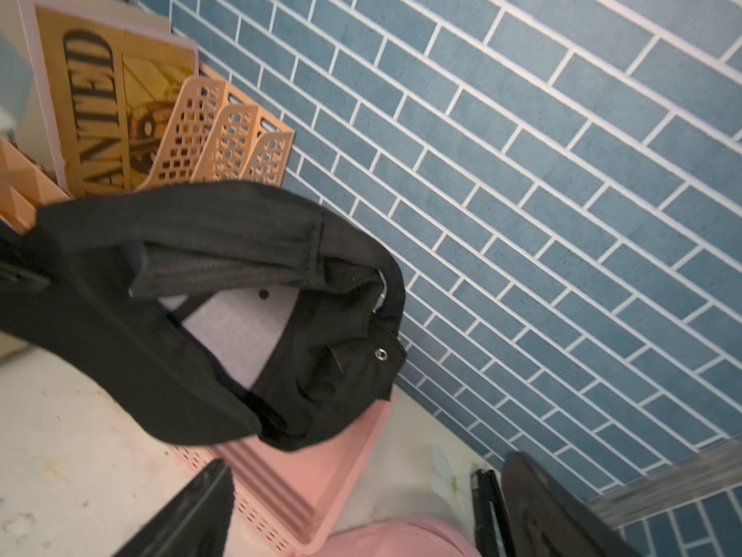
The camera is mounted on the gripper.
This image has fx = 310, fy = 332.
- Tell me how to nudge the arm so it's aiming right at the black fabric at x=227, y=235. Use metres.
= 0.066 left, 0.041 up
- How far forward is the black fabric at x=227, y=235, measured from the fingertips along where the gripper points in metres? Just the number.
= 0.085
